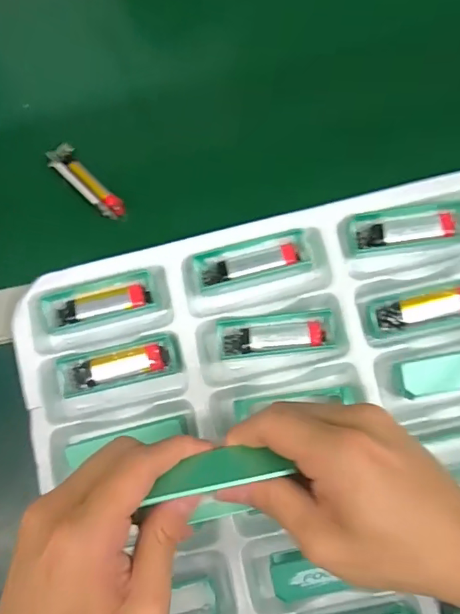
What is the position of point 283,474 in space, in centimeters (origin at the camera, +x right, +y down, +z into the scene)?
(2.5, 7.9, 22.8)

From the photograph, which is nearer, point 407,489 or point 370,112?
point 407,489

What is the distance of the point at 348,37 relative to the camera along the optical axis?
53.3 cm

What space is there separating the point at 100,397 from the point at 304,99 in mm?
385

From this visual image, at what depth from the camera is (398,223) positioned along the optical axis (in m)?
0.355

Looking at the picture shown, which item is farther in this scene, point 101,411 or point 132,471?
point 101,411

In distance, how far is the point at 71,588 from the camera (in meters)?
0.182

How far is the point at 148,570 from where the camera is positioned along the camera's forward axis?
0.676 feet

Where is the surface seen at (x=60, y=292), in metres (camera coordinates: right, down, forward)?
(-0.120, -0.009, 0.364)

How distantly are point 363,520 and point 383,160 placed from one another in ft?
1.402

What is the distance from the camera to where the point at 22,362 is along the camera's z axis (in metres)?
0.350

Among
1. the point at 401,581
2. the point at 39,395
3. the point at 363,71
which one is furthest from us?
the point at 363,71

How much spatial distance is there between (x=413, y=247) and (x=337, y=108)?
0.253 metres

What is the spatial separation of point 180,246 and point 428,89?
0.313 meters

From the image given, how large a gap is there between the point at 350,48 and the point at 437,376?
36.6 cm

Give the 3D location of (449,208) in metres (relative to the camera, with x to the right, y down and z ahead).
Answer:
(0.151, -0.066, 0.352)

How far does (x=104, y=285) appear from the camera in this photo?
1.190ft

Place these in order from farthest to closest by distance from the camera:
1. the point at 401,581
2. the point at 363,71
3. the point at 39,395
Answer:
the point at 363,71, the point at 39,395, the point at 401,581

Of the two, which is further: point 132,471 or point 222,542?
point 222,542

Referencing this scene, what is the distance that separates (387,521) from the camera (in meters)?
0.194

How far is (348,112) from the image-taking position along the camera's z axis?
0.545m

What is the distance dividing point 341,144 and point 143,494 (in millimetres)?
451

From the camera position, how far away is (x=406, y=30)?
510 millimetres
